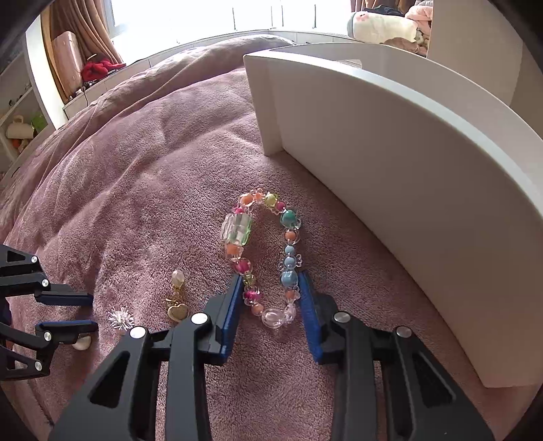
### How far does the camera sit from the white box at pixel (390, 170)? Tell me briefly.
The white box at pixel (390, 170) lies at roughly 0.081 metres from the camera.

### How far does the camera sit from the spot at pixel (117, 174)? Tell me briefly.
The spot at pixel (117, 174) lies at roughly 0.183 metres from the camera.

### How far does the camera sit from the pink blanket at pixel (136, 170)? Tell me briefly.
The pink blanket at pixel (136, 170) lies at roughly 0.183 metres from the camera.

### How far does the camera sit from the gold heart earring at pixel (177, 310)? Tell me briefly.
The gold heart earring at pixel (177, 310) lies at roughly 0.108 metres from the camera.

